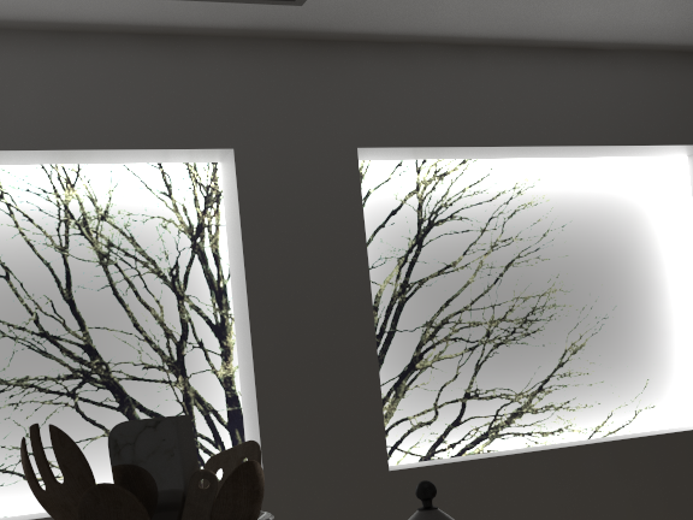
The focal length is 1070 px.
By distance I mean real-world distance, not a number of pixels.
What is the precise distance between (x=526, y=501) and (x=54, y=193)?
7.27ft

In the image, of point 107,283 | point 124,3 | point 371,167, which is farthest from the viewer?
point 371,167

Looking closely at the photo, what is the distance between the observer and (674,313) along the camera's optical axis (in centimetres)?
508

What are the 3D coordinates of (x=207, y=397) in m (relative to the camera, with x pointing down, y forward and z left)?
(0.55, 4.27, 0.55)

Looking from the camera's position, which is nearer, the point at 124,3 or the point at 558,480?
the point at 124,3

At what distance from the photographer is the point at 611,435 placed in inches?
192

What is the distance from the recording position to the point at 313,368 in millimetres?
4004

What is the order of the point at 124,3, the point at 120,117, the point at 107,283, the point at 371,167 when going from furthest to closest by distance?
the point at 371,167 → the point at 107,283 → the point at 120,117 → the point at 124,3

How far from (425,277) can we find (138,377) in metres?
1.30

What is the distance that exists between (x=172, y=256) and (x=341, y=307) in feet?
2.41

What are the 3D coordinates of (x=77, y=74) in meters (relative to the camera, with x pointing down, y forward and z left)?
(-0.66, 3.87, 0.95)

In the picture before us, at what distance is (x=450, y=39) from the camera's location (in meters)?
4.34

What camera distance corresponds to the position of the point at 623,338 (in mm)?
4965

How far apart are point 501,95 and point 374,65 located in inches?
22.3

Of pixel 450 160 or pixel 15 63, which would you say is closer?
pixel 15 63

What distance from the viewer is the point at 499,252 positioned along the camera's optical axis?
480 centimetres

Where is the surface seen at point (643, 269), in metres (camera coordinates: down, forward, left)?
(0.04, 5.06, -1.42)

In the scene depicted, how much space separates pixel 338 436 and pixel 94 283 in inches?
44.1

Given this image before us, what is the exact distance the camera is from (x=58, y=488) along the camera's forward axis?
0.80 metres

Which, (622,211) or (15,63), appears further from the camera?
(622,211)

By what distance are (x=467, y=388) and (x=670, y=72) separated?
5.52 ft

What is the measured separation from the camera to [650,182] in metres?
5.14

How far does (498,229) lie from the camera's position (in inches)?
190
